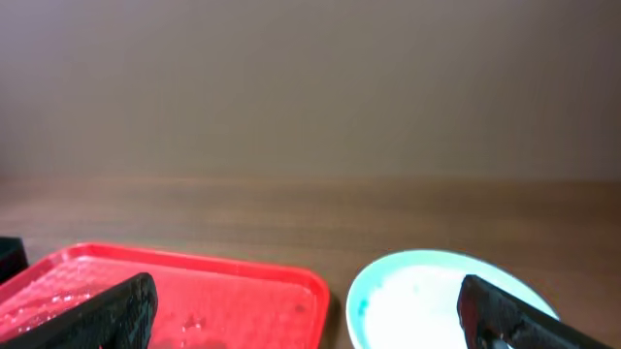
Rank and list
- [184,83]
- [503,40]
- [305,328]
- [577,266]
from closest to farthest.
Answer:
[305,328] < [577,266] < [503,40] < [184,83]

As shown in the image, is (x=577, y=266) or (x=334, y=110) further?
(x=334, y=110)

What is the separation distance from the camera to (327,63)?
57.0cm

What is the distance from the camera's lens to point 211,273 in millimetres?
400

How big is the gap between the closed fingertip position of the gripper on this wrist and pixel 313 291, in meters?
0.280

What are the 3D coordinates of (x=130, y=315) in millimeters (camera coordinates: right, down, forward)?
(-46, 37, 81)

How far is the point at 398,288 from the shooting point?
1.140 ft

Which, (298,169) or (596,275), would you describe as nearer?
(596,275)

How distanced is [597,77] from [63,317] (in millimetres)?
704

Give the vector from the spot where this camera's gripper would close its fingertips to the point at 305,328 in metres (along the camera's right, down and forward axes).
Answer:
(-0.002, 0.121, 0.220)

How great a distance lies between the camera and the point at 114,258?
0.442 m

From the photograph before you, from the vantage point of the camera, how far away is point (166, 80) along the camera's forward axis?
63.9cm

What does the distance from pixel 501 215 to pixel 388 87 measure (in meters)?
0.281

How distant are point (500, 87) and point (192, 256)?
0.559 meters

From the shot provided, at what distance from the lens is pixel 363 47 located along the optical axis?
1.798 feet

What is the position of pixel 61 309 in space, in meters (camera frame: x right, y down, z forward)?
(-0.286, 0.159, 0.362)

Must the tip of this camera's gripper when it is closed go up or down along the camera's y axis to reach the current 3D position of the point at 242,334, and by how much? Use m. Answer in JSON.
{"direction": "down", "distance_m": 0.127}

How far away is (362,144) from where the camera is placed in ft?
2.028

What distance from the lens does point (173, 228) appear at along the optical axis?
51.5 centimetres

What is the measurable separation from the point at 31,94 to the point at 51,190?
0.737 ft

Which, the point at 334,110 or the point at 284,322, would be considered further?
the point at 334,110

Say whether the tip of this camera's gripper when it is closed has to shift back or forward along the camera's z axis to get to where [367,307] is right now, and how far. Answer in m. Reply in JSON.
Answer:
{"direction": "forward", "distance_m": 0.229}

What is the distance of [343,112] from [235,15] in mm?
263

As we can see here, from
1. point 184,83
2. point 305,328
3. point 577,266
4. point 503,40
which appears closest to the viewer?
point 305,328

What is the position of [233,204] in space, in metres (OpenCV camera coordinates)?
(-0.136, 0.056, 0.578)

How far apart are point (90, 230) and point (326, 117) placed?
1.507 feet

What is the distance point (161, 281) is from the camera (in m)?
0.394
